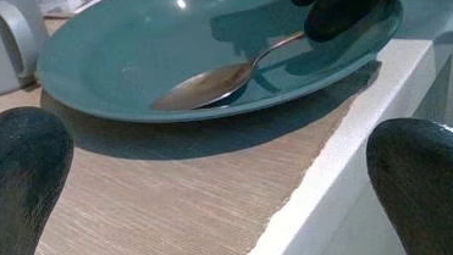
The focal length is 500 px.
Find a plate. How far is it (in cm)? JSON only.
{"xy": [176, 27], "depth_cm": 38.6}
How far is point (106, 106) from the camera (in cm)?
26.9
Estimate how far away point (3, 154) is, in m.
0.074
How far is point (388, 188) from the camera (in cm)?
9.5
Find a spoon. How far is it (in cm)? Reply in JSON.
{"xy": [209, 88], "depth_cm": 29.5}
